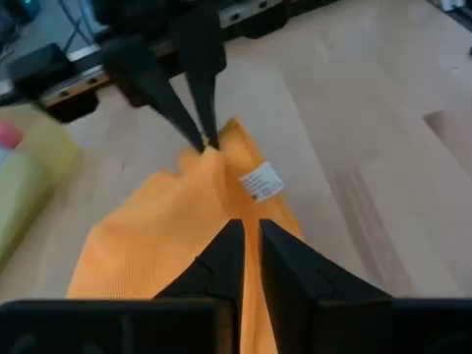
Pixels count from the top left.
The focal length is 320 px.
Question: Check whether the white label near column 261, row 184 sits less than 14 cm away from the jaw tips.
Answer: Yep

